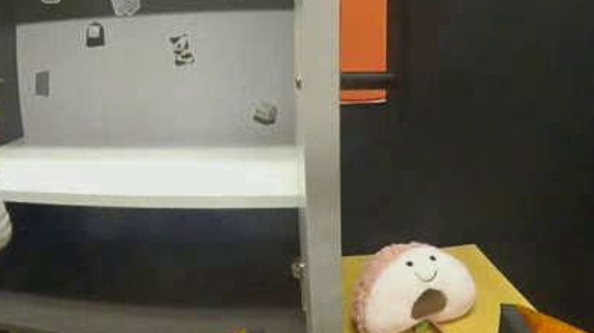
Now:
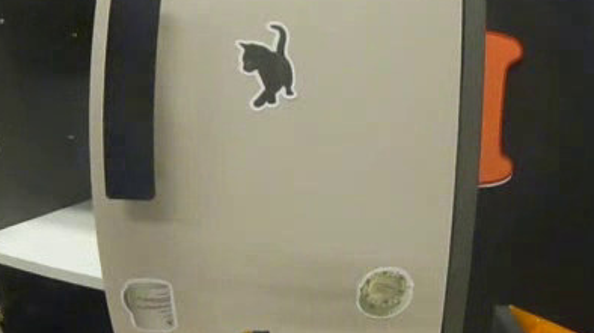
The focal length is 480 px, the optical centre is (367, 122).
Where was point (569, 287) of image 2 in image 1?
[464, 198]
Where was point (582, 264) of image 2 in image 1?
[474, 176]
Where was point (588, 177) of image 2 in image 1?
[473, 95]
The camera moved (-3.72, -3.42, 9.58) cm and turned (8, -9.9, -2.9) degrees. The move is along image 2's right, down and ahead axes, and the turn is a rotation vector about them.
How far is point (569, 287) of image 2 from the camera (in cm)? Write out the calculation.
Same point in image 1: (464, 198)
Lens distortion: too large to triangulate
Estimated depth ~ 93.1 cm
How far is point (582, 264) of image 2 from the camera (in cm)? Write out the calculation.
Same point in image 1: (474, 176)
Lens distortion: too large to triangulate
Estimated depth ~ 92.7 cm
